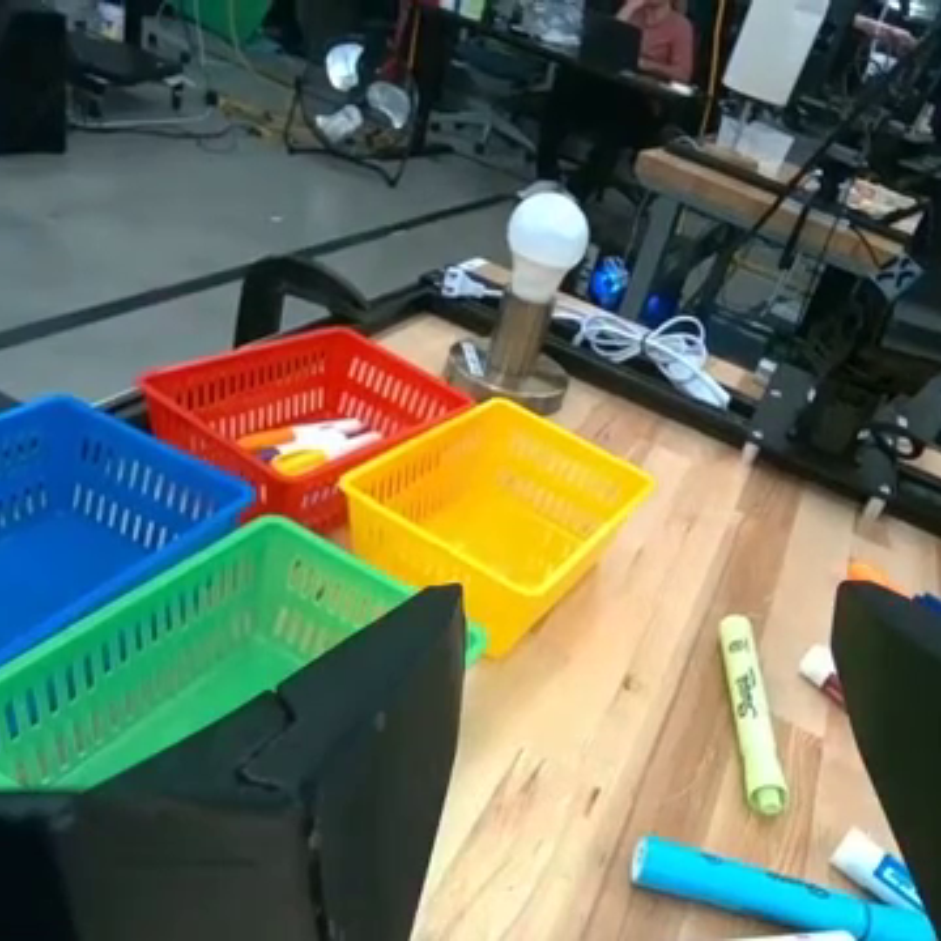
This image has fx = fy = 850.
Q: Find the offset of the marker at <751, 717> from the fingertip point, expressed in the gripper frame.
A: Right 7.2 cm, down 19.3 cm, forward 24.9 cm.
